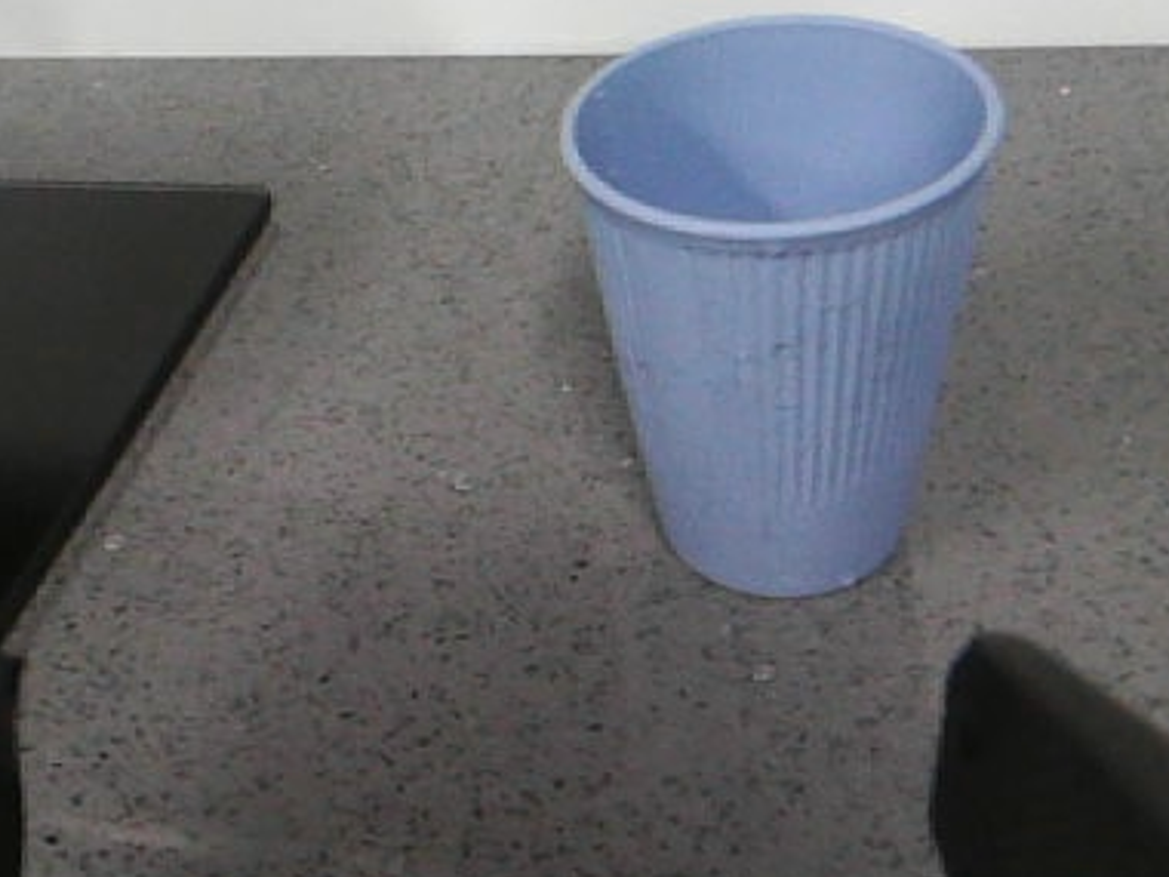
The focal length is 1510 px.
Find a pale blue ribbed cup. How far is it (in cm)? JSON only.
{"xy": [776, 170], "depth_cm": 33.4}
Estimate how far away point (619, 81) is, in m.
0.31
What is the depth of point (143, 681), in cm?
34.0
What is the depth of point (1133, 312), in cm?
40.2
